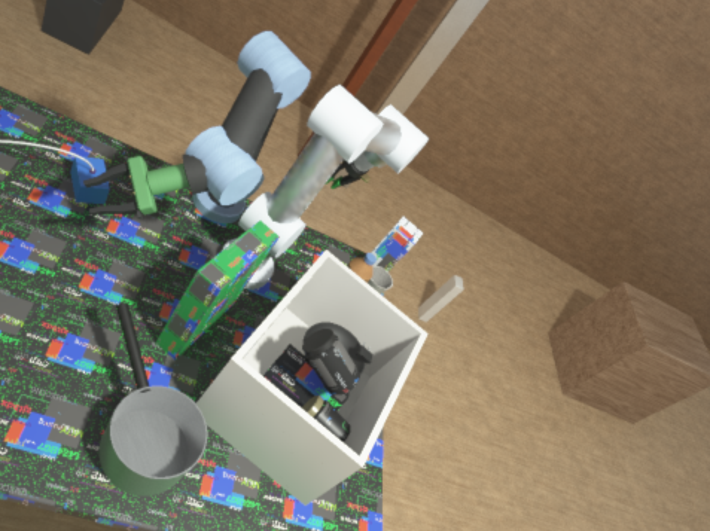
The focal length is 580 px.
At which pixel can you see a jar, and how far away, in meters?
(331, 362), 1.149 meters

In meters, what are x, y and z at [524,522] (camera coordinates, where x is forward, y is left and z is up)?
(2.479, -0.716, -1.090)

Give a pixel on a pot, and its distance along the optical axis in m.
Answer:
(151,430), 1.075 m

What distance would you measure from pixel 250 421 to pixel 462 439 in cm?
170.5

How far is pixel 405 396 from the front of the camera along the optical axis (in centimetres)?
255.2

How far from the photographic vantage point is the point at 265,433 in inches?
42.60

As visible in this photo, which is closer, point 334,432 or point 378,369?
point 334,432

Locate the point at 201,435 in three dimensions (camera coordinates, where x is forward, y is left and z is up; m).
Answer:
(1.048, 0.282, -0.311)

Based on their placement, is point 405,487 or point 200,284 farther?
point 405,487

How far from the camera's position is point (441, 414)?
2603 millimetres

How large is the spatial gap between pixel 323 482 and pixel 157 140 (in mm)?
2077

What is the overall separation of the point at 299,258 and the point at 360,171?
0.300m

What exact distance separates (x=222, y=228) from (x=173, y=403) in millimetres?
552

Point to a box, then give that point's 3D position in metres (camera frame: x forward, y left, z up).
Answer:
(396, 244), at (1.583, -0.111, 0.057)

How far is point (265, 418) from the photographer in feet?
3.472

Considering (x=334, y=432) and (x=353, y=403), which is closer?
(x=334, y=432)

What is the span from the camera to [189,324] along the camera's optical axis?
1.116m

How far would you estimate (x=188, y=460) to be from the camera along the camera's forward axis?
1.072 m

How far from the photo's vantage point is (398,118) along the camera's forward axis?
4.310 ft

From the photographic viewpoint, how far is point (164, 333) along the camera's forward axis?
3.821 ft
